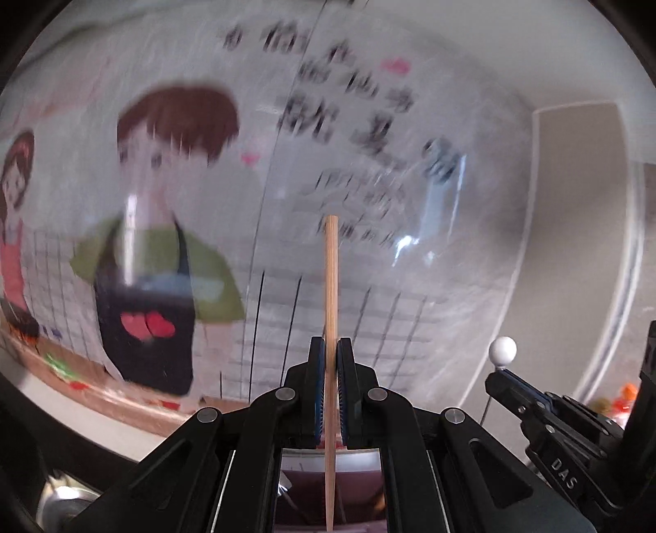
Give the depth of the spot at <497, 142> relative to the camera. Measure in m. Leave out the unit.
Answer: 0.275
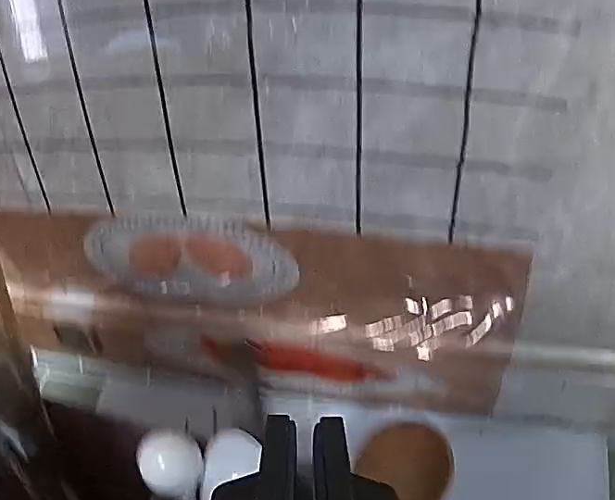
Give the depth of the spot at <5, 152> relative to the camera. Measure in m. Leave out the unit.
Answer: 0.262
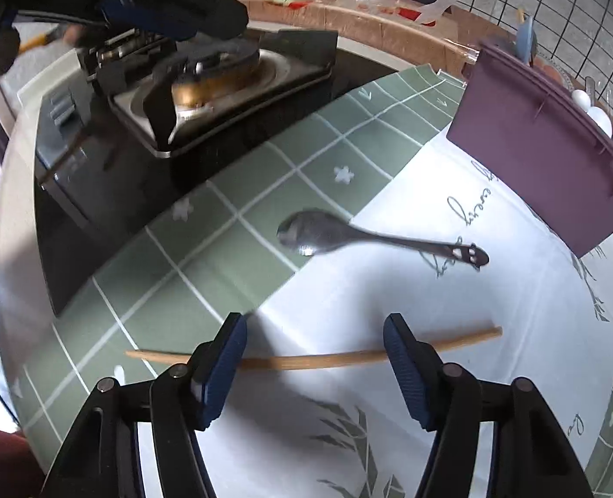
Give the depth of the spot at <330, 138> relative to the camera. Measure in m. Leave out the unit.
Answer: 0.184
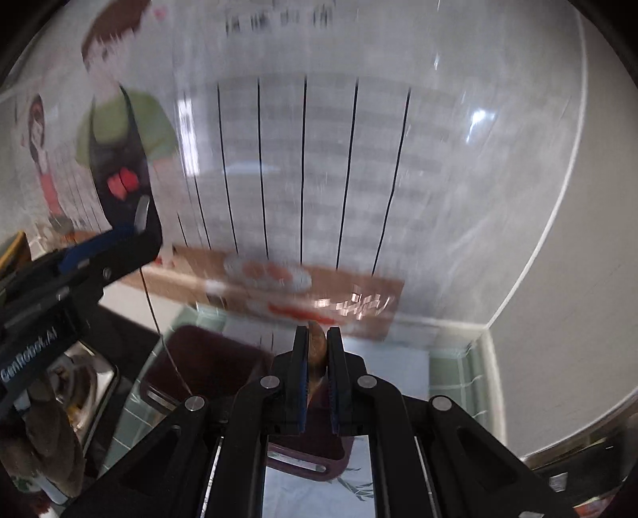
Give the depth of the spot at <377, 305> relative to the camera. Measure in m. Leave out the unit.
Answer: 0.294
